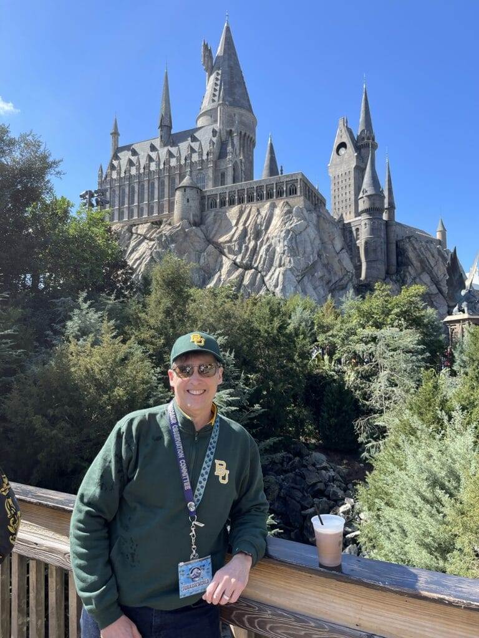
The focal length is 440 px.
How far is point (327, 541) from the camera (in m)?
1.87
